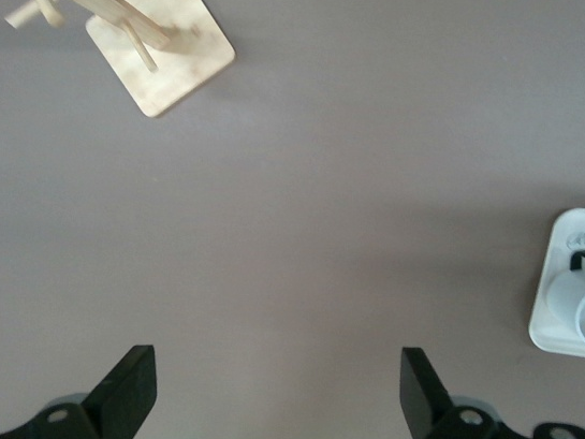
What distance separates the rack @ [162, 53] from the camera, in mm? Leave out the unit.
596
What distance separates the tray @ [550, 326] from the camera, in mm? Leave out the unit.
621
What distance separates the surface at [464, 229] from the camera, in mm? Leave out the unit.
612
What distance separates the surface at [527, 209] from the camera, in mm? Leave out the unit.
600
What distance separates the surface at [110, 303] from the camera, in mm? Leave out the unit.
673
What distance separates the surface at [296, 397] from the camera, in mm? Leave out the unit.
676
